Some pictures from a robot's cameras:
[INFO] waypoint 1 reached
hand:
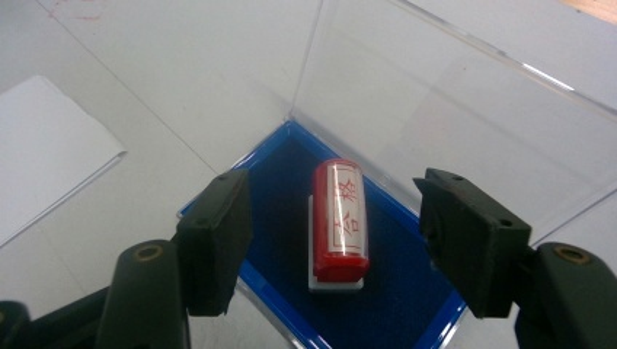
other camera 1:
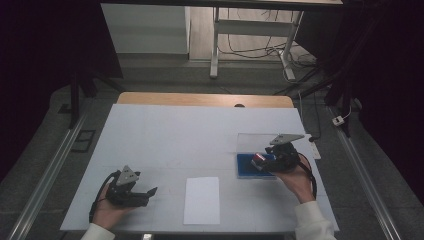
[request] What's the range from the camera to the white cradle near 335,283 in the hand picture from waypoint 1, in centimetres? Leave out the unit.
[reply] 13
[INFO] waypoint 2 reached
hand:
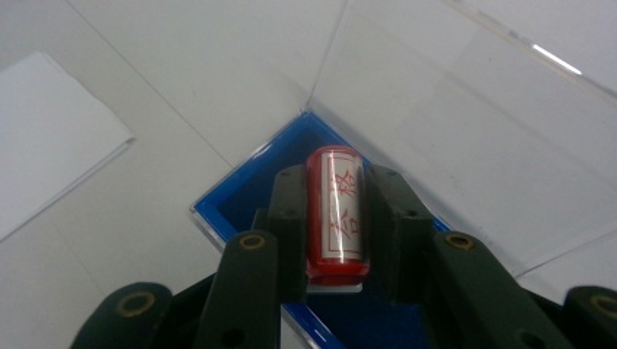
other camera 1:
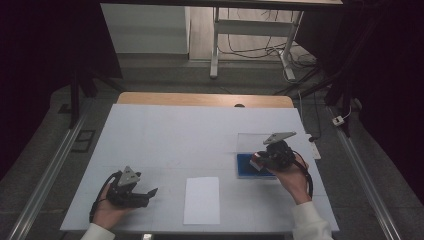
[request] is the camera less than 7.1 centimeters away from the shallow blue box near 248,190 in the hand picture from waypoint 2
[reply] nope
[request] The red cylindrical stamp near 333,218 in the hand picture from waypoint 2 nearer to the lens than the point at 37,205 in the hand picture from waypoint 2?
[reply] yep
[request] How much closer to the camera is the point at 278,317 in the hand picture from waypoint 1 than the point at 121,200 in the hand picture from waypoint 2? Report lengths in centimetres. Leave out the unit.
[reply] 3
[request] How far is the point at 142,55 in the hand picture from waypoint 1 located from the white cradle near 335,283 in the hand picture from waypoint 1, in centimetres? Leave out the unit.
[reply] 22
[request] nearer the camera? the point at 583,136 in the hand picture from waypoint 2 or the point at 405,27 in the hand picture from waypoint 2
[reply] point at 583,136 in the hand picture from waypoint 2
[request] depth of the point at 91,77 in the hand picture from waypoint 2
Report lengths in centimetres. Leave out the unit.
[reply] 21
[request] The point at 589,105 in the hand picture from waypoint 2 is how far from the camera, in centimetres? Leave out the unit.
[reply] 20
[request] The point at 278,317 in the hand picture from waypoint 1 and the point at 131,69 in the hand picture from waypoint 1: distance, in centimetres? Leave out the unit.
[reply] 21
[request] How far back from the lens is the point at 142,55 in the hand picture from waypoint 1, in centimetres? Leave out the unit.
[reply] 24
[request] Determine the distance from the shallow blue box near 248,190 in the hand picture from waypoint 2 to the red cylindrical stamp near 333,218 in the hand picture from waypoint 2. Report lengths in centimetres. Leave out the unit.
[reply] 8
